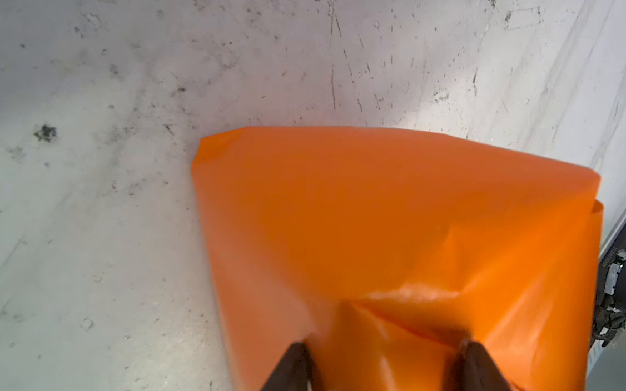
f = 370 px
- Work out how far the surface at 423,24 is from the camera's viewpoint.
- 0.219 m
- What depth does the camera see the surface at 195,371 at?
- 0.204 m
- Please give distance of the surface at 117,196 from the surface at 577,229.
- 0.169 m
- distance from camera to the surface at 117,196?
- 0.171 m
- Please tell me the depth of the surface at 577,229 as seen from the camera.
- 0.094 m
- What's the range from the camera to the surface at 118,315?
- 0.183 m
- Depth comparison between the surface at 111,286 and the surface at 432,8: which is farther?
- the surface at 432,8
